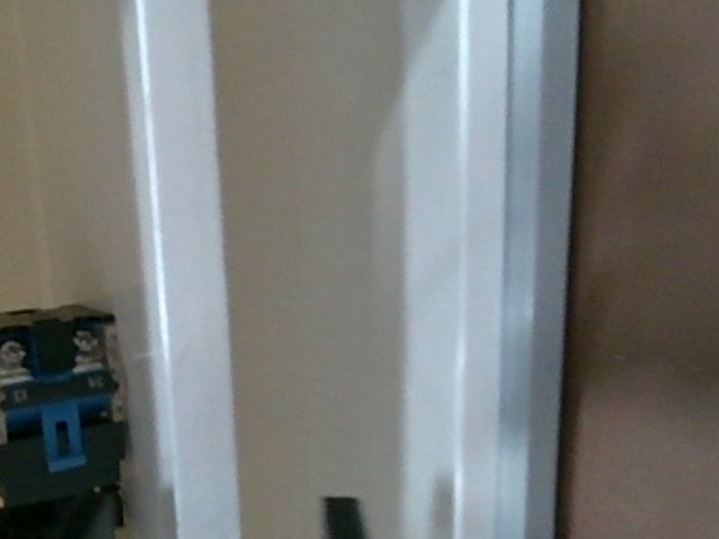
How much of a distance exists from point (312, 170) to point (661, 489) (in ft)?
0.377

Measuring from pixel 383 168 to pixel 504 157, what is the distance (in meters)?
0.034

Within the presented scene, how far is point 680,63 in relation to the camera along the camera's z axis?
0.527 feet

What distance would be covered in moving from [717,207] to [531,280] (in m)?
0.038

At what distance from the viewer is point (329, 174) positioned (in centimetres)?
21.7

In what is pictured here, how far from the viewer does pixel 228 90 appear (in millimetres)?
252

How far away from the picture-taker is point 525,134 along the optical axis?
171 mm

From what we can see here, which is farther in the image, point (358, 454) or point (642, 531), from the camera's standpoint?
point (358, 454)

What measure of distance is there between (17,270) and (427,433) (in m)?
0.127

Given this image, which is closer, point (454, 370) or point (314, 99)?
point (454, 370)

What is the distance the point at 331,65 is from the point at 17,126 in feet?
0.279

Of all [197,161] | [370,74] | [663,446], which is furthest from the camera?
[370,74]

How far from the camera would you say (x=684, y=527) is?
0.568ft

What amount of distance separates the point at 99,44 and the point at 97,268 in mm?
46

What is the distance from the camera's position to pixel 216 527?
145mm

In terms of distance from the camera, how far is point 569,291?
7.42 inches

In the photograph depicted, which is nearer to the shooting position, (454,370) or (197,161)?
(197,161)

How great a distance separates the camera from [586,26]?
0.176m

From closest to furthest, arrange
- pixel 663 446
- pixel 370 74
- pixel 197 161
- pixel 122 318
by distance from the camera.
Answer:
pixel 197 161
pixel 122 318
pixel 663 446
pixel 370 74

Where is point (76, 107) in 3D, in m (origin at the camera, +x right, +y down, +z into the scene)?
(-0.058, -0.033, 0.161)

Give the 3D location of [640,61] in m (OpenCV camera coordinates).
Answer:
(0.055, -0.041, 0.167)

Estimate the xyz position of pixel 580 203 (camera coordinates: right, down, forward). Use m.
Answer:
(0.047, -0.014, 0.183)

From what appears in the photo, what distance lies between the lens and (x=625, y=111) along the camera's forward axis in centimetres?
17.1
